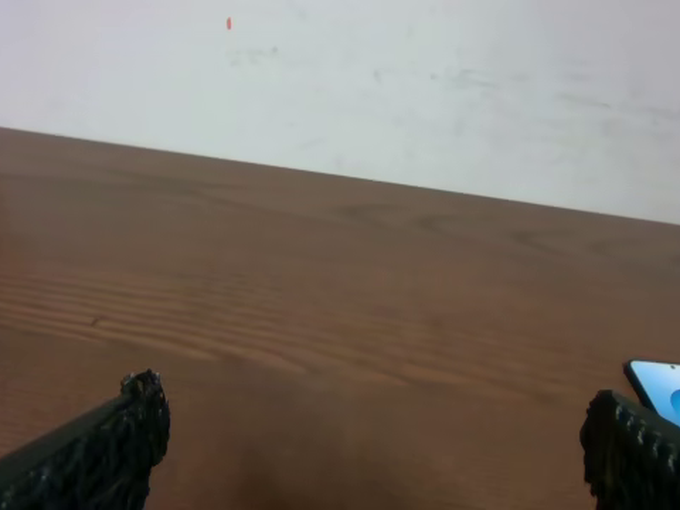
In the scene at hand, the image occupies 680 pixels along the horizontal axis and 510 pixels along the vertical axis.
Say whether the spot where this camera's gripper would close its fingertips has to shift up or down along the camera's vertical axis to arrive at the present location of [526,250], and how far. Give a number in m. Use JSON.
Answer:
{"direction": "up", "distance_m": 0.039}

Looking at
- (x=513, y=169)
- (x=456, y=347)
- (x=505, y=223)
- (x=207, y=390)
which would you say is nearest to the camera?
(x=207, y=390)

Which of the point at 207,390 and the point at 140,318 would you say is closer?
the point at 207,390

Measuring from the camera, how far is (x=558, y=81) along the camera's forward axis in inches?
20.50

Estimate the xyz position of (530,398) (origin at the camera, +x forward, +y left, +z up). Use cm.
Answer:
(31.5, -13.5, -10.2)

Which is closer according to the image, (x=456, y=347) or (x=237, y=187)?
(x=456, y=347)

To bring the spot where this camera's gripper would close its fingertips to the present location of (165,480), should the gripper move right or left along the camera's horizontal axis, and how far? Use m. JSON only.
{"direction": "left", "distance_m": 0.099}

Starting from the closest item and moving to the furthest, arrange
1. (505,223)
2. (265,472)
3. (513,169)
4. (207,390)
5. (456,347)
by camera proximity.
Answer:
(265,472), (207,390), (456,347), (505,223), (513,169)

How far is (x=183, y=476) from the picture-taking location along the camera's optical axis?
0.253 metres

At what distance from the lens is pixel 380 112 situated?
1.866ft

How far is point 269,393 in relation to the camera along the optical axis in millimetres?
305

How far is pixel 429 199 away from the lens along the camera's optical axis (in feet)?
1.916

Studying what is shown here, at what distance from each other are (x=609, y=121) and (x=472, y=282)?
0.969ft

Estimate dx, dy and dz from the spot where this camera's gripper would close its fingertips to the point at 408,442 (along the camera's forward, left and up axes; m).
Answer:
(0.184, -0.036, -0.081)

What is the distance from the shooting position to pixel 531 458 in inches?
10.81

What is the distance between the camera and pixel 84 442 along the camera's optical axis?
0.255 feet

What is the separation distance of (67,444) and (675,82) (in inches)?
25.62

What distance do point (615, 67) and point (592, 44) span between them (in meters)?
0.039

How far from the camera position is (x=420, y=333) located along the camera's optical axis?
1.199 ft

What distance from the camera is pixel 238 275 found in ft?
1.348

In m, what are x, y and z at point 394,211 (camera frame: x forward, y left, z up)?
(0.544, -0.066, 0.051)

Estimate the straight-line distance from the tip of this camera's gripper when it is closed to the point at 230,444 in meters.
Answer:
0.204

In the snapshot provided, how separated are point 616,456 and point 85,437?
3.73 inches

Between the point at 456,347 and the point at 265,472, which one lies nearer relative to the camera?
the point at 265,472

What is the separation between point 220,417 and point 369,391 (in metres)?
0.096

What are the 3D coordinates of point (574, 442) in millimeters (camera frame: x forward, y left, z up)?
(286, -153, -122)
